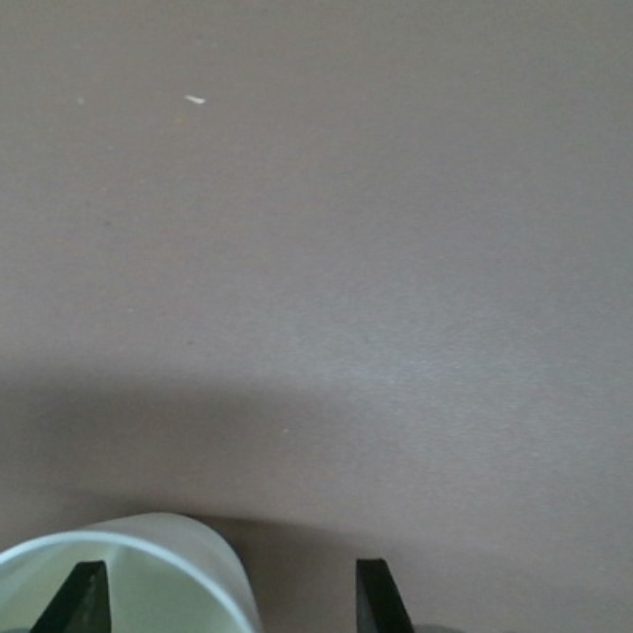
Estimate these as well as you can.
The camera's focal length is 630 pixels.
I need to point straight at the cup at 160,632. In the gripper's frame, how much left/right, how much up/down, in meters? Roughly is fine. left by 0.02; down by 0.03
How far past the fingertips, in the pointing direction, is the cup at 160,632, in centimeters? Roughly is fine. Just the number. 3
